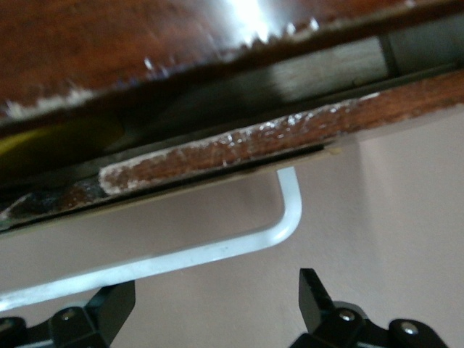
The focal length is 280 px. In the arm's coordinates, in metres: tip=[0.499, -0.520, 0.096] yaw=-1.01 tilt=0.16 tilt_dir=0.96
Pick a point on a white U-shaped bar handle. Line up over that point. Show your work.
White U-shaped bar handle: at (257, 239)
Where the gripper would land: (231, 248)
Offset right in the picture ≈ 0.023 m
Offset up in the picture ≈ 0.034 m
Picture right, in the arm's axes = (cos(yaw), sin(yaw)) = (cos(-1.01), sin(-1.01)) = (0.532, -0.847)
Picture up, in the arm's axes = (-sin(yaw), cos(yaw)) = (0.847, 0.532)
Move = offset right · picture right + offset up · picture up = 0.023 · (0.532, -0.847) + 0.034 · (0.847, 0.532) = (0.041, -0.001) m
Goal = tip + move = (0.499, -0.520) + (0.041, -0.001) = (0.540, -0.521) m
Length of the move = √(0.041² + (-0.001)²) = 0.041 m
Lined up before moving (within 0.02 m)? 0.041 ≥ 0.02, so no
